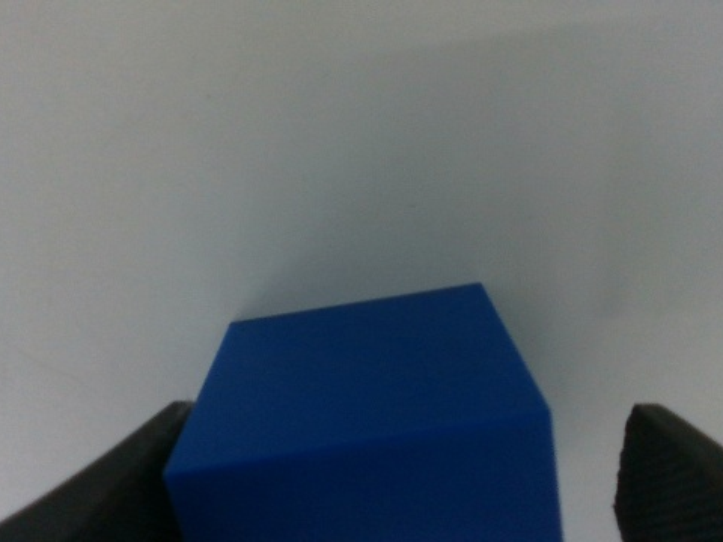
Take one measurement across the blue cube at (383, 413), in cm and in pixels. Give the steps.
Real size: about 5.4 cm
Opposite edges: (192, 413), (549, 413)
Size in pixels = 549 - 192 = 357 px
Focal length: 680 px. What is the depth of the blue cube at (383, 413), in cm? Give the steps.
Distance from the camera = focal length * real size / size in pixels = 680 * 5.4 / 357 = 10.3 cm
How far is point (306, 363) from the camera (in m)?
0.12
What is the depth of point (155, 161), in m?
0.14
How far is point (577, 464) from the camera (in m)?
0.16
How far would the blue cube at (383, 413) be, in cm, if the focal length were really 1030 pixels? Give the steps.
Distance from the camera = focal length * real size / size in pixels = 1030 * 5.4 / 357 = 15.6 cm
